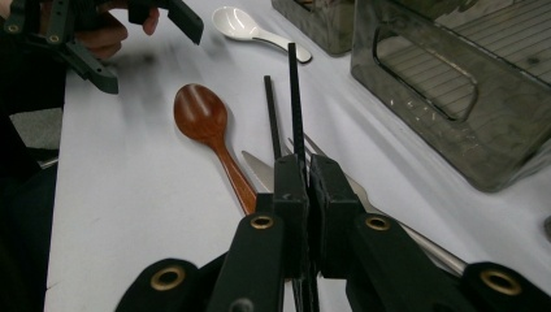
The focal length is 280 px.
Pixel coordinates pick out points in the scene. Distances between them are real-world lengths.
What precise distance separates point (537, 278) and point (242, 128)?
0.200m

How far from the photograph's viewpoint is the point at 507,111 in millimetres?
133

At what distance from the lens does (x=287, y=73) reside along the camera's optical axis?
269 millimetres

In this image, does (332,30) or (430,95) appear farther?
(332,30)

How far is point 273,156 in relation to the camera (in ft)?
0.686

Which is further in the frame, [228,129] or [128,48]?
[128,48]

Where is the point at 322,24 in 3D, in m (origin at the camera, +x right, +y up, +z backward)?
(0.044, 0.123, -0.262)

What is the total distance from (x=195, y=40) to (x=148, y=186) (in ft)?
0.503

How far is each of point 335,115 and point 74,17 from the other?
8.79 inches

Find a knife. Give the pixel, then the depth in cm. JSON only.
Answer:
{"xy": [260, 168], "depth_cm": 19.8}

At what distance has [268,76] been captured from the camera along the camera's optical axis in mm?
265

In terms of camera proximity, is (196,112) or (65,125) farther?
(65,125)

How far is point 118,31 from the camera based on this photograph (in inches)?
11.07

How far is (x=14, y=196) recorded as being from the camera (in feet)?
0.983

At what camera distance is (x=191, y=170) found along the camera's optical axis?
21.2 cm

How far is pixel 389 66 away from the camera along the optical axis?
200 millimetres

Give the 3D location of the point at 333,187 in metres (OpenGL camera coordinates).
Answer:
(0.016, -0.009, -0.080)

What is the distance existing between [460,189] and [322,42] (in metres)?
0.181
